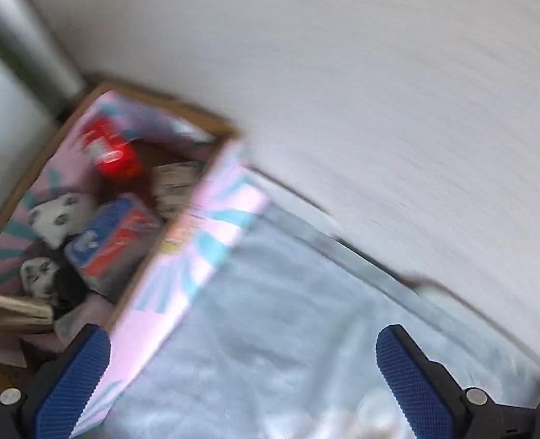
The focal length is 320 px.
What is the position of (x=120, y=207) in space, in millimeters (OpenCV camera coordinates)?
(-119, -11, 235)

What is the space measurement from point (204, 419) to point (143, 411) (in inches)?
2.38

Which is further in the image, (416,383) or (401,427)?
(401,427)

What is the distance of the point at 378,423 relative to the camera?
239 millimetres

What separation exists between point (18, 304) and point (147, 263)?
0.142 m

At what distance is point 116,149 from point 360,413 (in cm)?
32.3

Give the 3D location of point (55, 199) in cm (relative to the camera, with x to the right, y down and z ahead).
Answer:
(-20.5, -2.1, 25.5)

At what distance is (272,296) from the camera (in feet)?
0.932

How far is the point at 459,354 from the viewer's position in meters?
0.254

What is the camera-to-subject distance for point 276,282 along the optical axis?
0.288m

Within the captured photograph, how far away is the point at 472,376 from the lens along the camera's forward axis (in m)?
0.247

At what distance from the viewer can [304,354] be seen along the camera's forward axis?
0.865 ft

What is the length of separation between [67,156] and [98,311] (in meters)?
0.155

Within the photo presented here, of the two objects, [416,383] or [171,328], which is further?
[171,328]

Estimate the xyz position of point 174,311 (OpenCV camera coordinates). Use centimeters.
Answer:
(-8.2, 8.0, 26.0)

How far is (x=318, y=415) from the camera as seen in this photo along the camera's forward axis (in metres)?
0.242

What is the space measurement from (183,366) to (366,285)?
0.608ft

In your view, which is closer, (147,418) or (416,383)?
(416,383)

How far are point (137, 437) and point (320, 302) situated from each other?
22.3 cm

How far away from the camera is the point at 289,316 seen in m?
0.277

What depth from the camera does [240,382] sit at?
0.254 meters
